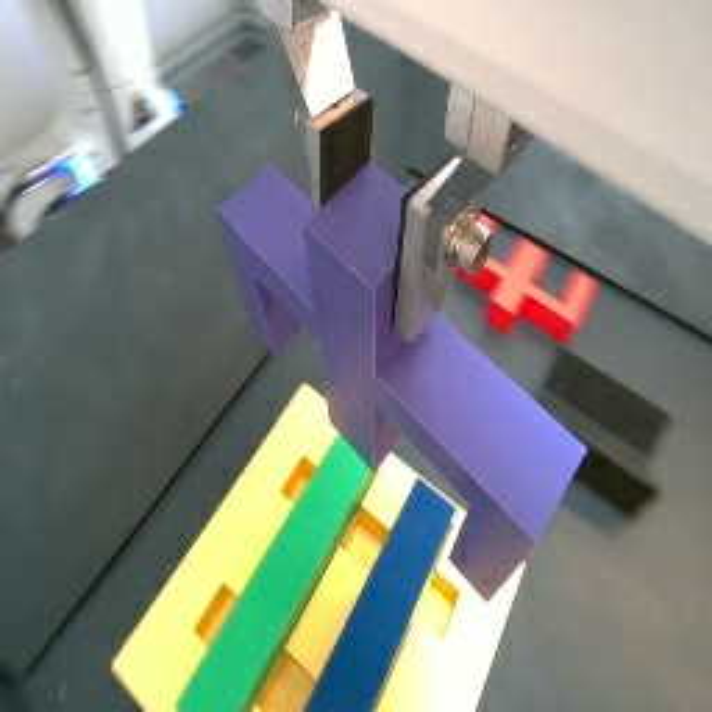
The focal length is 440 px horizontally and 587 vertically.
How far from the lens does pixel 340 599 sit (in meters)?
0.336

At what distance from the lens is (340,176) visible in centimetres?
14.5

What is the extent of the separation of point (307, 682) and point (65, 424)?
0.858ft

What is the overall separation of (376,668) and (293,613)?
65 millimetres

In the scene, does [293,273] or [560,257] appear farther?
[560,257]

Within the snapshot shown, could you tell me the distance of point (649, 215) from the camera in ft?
1.746

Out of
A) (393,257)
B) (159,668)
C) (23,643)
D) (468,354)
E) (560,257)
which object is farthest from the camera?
(560,257)

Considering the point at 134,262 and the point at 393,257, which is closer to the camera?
the point at 393,257

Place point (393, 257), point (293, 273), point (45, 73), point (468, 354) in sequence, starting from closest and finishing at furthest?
point (393, 257), point (468, 354), point (293, 273), point (45, 73)

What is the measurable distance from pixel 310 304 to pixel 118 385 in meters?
0.305

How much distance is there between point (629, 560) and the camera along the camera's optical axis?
405 millimetres

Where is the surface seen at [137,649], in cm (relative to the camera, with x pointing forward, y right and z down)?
(31.9, -15.5, 16.1)

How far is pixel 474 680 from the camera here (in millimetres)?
312

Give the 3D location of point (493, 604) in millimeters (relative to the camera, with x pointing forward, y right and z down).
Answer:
(336, 113, 143)

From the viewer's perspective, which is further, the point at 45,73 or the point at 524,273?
the point at 45,73

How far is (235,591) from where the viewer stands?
339 millimetres

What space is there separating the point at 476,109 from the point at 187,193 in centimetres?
40.8

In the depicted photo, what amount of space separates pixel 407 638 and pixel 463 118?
300 mm

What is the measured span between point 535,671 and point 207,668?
0.266 metres

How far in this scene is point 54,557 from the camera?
36.8 centimetres

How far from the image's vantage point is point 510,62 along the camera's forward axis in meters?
0.065

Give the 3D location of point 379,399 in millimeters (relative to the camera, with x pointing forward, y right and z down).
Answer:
(162, 12, 11)

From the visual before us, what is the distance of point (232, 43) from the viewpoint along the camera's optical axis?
38.22 inches
